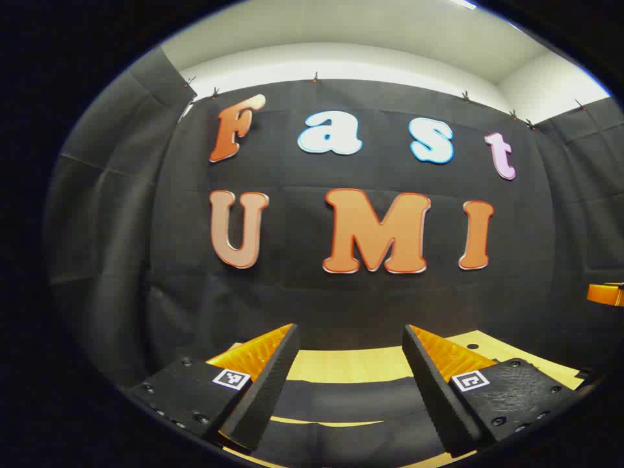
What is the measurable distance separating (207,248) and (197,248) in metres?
0.048

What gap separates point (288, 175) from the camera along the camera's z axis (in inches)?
26.03

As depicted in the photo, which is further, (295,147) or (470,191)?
(295,147)

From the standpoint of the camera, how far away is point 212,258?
0.740m

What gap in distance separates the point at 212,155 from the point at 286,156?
1.057 ft

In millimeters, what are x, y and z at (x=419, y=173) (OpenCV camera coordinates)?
(331, -223, 567)

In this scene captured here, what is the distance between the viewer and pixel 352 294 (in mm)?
650

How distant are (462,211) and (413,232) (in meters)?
0.184

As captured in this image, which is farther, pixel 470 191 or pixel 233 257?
pixel 233 257

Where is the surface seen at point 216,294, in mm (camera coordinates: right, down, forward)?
(-393, 264, 745)

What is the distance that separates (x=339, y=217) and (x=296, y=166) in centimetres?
23.9

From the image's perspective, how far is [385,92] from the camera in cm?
57.8

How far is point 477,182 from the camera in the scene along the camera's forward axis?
1.638ft

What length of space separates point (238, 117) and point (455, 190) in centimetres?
86.9

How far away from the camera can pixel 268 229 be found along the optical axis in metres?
0.686

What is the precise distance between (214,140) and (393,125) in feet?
2.287

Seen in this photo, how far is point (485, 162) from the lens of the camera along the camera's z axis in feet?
1.579

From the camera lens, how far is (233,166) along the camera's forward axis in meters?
0.698

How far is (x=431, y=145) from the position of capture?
0.548 meters

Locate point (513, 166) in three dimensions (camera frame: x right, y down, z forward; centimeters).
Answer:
(69.5, -29.2, 43.6)
